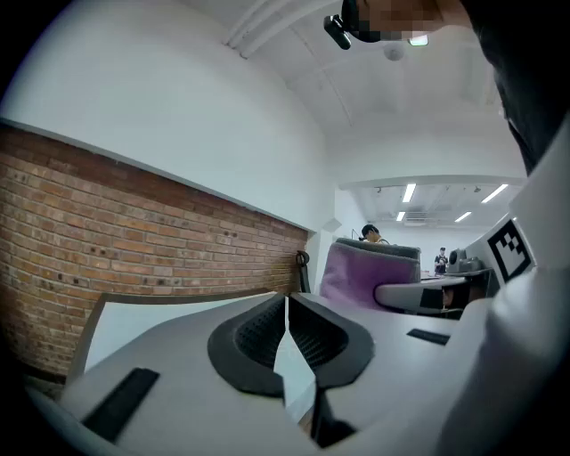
<question>Seen from the camera, which is farther off, point <216, 223> or point <387, 174>? Answer in JSON.</question>
<answer>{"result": "point <387, 174>"}</answer>
<question>Tell me which of point <332, 125> and point <299, 114> sits nearer to the lens. Answer in JSON.</question>
<answer>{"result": "point <299, 114>"}</answer>
<question>If you stretched a string from point <332, 125> straight to point <299, 175>, how long would it be (feet)? Answer in JSON.</question>
<answer>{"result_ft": 4.4}</answer>
<question>Please identify which of point <171, 252> and point <299, 175> is nearest the camera. Answer in JSON.</question>
<answer>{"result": "point <171, 252>"}</answer>
